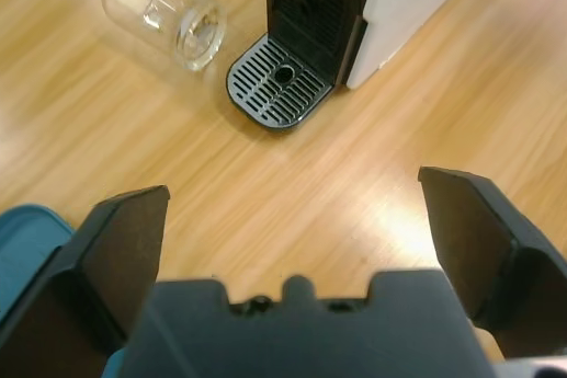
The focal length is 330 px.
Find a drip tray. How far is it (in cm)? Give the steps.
Location: (273, 86)
Opposite edges: (239, 59), (307, 114)
Span in pixels = √((307 - 239)² + (114 - 59)²) = 87 px
Real span ≈ 8.2 cm
Depth = focal length × real span / span in pixels = 330 × 8.2 / 87 = 31.1 cm
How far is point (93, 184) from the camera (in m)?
0.296
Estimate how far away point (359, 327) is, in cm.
5.0
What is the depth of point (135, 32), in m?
0.327
